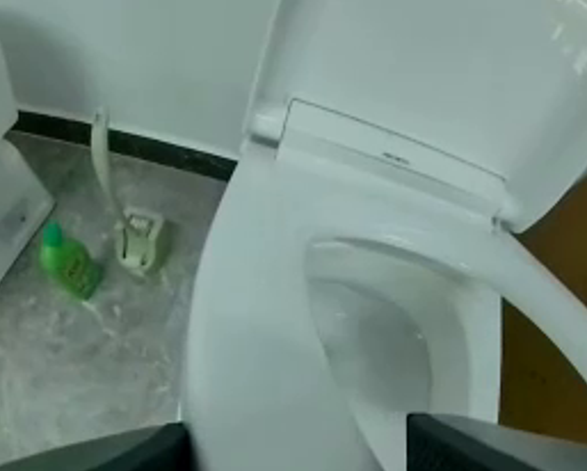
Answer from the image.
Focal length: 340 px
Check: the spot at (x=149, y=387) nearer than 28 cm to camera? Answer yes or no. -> no
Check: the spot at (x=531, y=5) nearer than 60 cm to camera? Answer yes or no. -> yes
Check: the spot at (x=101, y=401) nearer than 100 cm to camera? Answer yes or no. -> yes
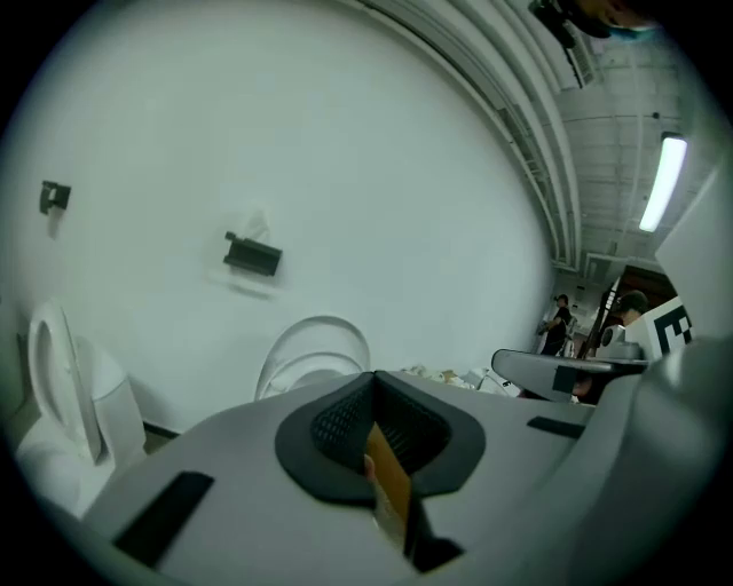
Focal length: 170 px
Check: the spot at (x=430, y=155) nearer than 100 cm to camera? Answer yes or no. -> yes
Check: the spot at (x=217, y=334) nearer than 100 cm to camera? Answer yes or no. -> yes
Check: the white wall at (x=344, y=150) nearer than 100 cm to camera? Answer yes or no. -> yes
